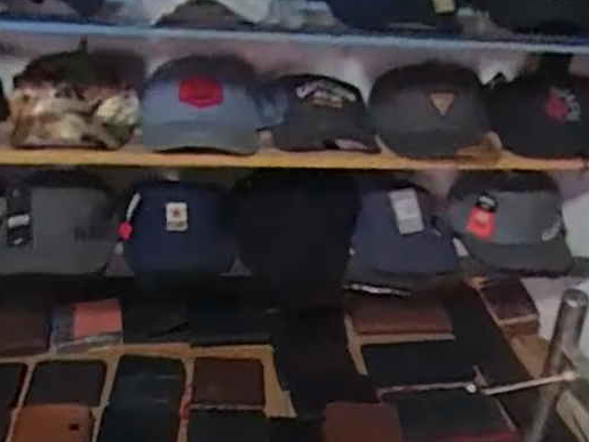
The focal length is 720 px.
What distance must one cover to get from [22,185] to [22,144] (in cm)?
13.7

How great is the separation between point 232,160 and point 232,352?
40.1cm

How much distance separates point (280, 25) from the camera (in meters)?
0.862

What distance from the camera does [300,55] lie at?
1.198 meters

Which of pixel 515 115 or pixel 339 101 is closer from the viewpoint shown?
pixel 339 101

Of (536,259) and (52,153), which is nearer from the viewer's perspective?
(52,153)

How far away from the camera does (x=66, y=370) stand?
118.7 cm

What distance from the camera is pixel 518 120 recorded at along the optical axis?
48.80 inches

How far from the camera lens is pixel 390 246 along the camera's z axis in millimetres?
1203

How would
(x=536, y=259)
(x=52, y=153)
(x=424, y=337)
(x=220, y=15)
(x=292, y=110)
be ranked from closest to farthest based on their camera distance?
(x=220, y=15)
(x=52, y=153)
(x=292, y=110)
(x=536, y=259)
(x=424, y=337)

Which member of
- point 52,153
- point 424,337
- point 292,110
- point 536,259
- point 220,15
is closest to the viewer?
point 220,15

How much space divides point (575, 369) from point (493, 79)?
0.690m

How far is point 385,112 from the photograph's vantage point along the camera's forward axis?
109.7 cm

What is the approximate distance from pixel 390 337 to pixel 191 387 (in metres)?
0.386

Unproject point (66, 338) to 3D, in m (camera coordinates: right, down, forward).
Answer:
(-0.403, 0.209, 1.269)

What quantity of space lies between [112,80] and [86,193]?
0.184m

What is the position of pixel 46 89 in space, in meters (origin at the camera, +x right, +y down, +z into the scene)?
(-0.364, -0.193, 1.043)

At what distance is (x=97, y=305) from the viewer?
1.281 metres

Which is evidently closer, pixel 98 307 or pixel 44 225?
pixel 44 225

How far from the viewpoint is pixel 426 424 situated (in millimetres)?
1196

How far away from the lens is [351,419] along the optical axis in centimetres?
114.4

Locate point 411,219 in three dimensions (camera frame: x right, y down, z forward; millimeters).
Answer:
(189, -2, 1169)

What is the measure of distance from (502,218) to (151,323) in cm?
65.6
